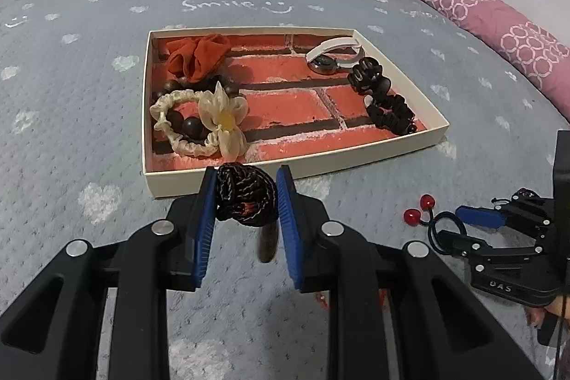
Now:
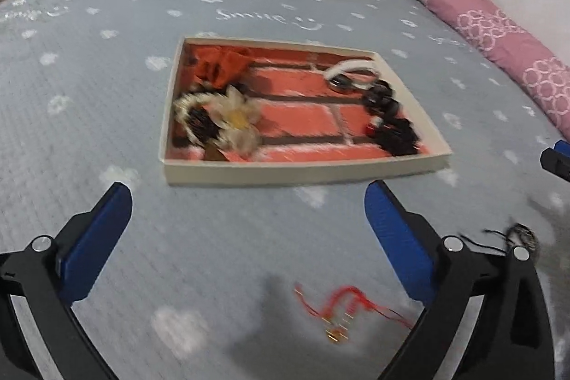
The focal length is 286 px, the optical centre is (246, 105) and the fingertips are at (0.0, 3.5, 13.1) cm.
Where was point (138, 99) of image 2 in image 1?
[109, 105]
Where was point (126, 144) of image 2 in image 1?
[101, 159]
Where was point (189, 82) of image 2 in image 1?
[163, 80]
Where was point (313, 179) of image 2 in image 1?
[313, 171]
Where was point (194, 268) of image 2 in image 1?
[202, 292]
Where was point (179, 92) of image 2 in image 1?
[152, 93]
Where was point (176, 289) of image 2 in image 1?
[187, 319]
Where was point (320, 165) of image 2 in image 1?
[319, 155]
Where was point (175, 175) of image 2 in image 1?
[162, 188]
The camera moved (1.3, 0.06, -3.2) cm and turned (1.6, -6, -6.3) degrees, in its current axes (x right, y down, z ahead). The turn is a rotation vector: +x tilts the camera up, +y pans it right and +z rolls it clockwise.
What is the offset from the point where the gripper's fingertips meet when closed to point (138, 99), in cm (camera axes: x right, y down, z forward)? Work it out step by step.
Same point in image 1: (109, 105)
Lens distortion: too large to triangulate
Depth by eye: about 34.8 cm
Right of the camera: about -13.9 cm
Down from the camera: about -0.7 cm
From the fingertips = (right, down, depth) - fingertips = (-13.9, -0.7, 34.8) - (0.0, 3.5, 13.1) = (-13.9, -4.2, 21.7) cm
If I closed now, would that point be between the fingertips? no
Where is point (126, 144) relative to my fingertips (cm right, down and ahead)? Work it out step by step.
Same point in image 1: (101, 159)
Lens distortion: too large to triangulate
Depth by eye: about 28.6 cm
Right of the camera: about -13.0 cm
Down from the camera: about 4.3 cm
From the fingertips = (right, down, depth) - fingertips = (-13.0, 4.3, 28.6) - (0.0, 3.5, 13.1) = (-13.0, 0.8, 15.5) cm
If I closed now, would that point be between the fingertips? no
